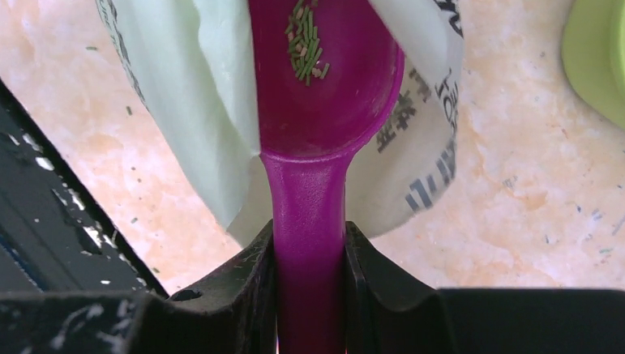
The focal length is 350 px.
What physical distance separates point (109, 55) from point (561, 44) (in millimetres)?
316

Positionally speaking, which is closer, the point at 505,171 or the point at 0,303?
the point at 0,303

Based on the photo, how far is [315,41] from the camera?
0.103 m

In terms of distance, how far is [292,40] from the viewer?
0.103 meters

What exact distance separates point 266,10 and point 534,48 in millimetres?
228

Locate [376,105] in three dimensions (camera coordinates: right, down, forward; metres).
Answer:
(0.019, -0.021, 0.104)

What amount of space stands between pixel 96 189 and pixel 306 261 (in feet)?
0.699

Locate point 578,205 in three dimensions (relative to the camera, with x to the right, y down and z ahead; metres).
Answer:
(0.209, 0.022, 0.265)

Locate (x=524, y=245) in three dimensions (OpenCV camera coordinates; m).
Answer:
(0.168, 0.055, 0.270)

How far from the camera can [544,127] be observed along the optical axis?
0.833ft

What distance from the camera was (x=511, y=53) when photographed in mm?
244

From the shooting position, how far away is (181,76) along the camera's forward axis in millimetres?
80

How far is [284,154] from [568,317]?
80mm

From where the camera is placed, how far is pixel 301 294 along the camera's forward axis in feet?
0.360

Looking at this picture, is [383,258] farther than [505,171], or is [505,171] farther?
[505,171]

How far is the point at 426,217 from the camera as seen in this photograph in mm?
263

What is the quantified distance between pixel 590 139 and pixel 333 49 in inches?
10.06

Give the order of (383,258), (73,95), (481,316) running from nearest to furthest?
(481,316)
(383,258)
(73,95)

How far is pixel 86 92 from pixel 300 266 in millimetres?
220

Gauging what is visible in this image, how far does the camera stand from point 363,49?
103 mm

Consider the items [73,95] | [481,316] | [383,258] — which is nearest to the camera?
[481,316]

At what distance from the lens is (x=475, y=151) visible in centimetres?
25.6

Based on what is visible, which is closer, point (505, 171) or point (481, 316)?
point (481, 316)
